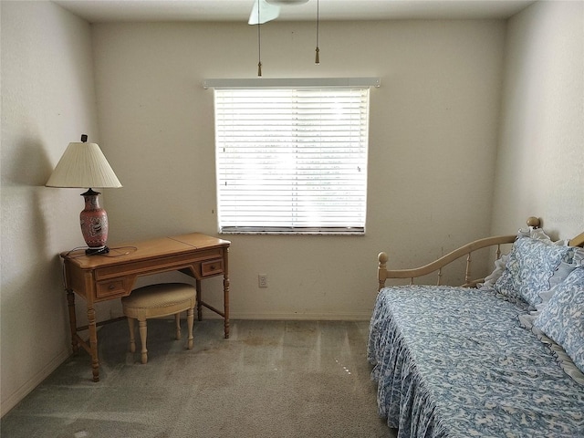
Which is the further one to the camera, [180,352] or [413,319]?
[180,352]

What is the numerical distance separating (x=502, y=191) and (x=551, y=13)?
3.91 ft

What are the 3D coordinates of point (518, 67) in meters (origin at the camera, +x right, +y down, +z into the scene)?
(1.60, -1.07, 2.70)

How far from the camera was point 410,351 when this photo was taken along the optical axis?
1.72 m

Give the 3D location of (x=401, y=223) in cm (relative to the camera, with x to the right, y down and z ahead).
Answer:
(88, 3, 310)

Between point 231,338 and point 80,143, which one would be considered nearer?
point 80,143

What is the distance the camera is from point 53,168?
2.48 metres

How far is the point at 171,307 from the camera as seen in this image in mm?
2559

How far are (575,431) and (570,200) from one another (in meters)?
1.42

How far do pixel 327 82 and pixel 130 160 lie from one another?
5.45 ft

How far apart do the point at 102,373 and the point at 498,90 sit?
135 inches

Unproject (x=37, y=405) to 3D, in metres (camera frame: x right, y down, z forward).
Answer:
(-1.41, 1.04, 2.13)

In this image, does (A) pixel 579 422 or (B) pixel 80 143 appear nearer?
(A) pixel 579 422

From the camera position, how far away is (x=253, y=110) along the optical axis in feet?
9.89

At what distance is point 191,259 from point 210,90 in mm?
1311

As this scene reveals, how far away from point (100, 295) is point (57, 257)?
0.49 meters

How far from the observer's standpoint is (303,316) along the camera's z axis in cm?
324

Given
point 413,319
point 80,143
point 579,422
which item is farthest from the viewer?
point 80,143

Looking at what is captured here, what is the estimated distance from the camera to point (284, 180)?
3.10m

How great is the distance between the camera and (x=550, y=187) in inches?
92.6

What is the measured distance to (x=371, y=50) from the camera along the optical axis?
290cm

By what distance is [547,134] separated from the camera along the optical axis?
238 centimetres

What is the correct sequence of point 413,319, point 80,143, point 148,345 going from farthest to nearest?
point 148,345 > point 80,143 > point 413,319
